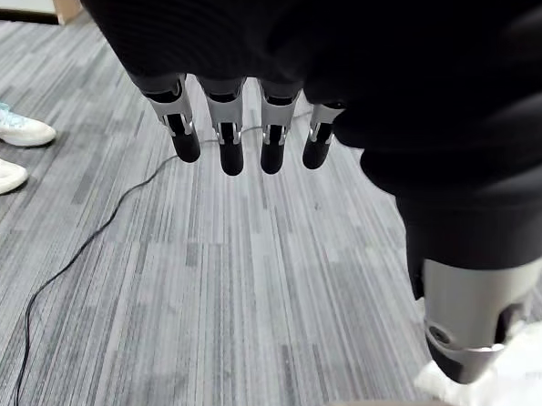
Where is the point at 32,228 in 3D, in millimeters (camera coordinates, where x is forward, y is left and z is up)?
(697, 579, -63)

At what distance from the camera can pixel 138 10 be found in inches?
2.44

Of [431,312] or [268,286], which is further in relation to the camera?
[268,286]

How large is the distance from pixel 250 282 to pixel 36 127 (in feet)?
2.70

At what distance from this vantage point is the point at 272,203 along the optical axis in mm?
831

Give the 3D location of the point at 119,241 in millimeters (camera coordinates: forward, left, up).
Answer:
(695, 371, -95)

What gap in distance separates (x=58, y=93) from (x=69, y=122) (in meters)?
0.20

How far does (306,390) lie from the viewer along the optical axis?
50.8 cm

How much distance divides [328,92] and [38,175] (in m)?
1.01

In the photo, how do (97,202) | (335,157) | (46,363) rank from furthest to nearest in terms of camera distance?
(335,157) > (97,202) > (46,363)

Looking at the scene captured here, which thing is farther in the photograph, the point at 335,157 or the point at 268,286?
the point at 335,157

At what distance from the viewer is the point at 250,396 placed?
49.9 centimetres

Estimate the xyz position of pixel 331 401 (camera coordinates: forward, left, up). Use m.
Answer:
(0.497, -0.111, -0.366)

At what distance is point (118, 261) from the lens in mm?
659

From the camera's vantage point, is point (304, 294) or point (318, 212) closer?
point (304, 294)

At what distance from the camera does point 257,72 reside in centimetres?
7.7

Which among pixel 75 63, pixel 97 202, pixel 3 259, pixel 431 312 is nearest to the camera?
pixel 431 312

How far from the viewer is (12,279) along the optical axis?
604 mm

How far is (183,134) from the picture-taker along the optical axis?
15.2 cm

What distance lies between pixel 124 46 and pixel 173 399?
1.906 ft

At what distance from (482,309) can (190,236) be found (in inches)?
27.81

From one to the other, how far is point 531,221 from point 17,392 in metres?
0.71

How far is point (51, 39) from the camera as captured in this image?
4.474ft
